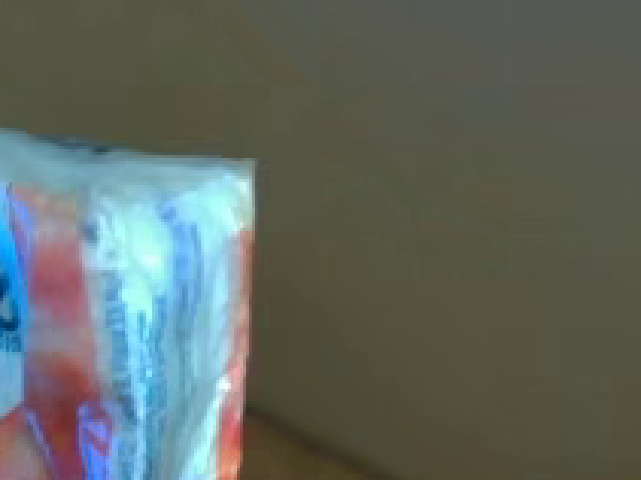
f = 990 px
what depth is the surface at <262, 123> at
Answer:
22.4 cm
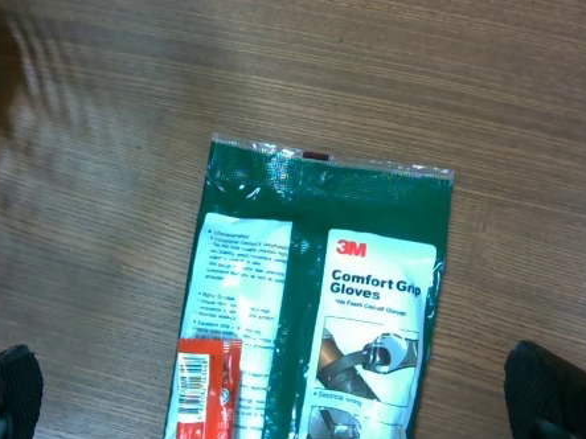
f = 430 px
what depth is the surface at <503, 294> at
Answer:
24.4 cm
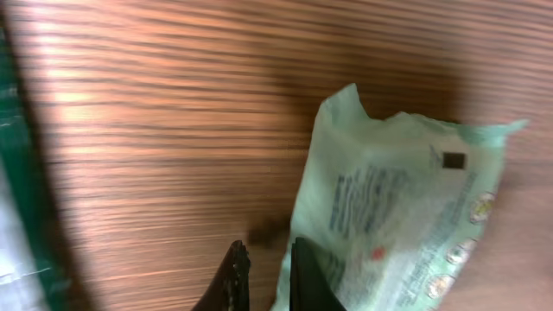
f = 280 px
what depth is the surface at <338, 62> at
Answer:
9.0 cm
